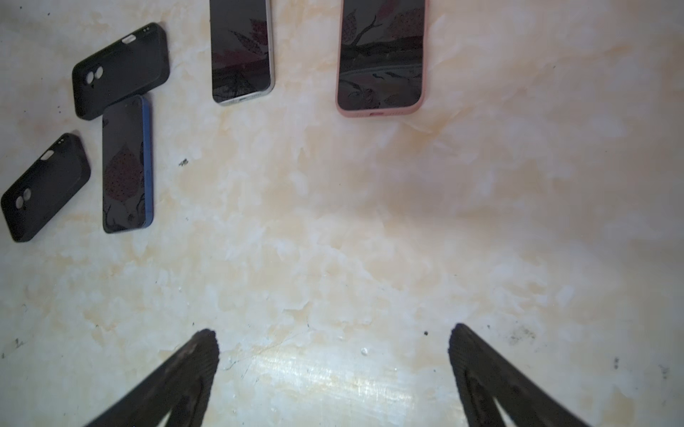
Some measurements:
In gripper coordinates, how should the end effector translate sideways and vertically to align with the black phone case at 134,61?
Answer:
left 24.2 centimetres, up 10.1 centimetres
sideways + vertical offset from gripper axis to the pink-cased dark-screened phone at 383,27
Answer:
right 4.7 centimetres, up 12.1 centimetres
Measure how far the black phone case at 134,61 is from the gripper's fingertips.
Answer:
38.5 centimetres
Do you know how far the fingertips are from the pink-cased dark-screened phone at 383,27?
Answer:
22.7 centimetres
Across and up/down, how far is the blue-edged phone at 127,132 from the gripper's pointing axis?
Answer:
left 23.8 centimetres, up 3.0 centimetres
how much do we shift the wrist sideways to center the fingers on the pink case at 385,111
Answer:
right 4.8 centimetres
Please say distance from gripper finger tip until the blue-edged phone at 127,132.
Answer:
33.1 centimetres
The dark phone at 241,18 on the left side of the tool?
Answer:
yep
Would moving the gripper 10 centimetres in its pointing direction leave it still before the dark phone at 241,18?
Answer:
yep
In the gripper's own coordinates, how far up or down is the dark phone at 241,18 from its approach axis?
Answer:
up 13.6 centimetres
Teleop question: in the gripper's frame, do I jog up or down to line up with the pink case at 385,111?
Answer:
up
